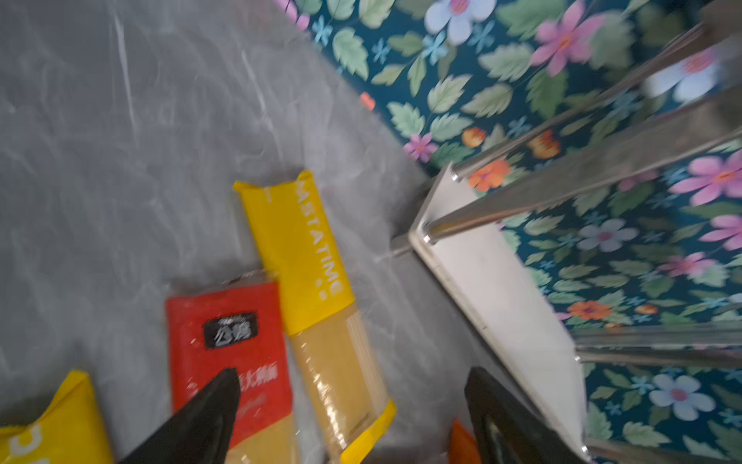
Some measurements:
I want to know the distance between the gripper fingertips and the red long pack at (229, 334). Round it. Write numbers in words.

Six inches

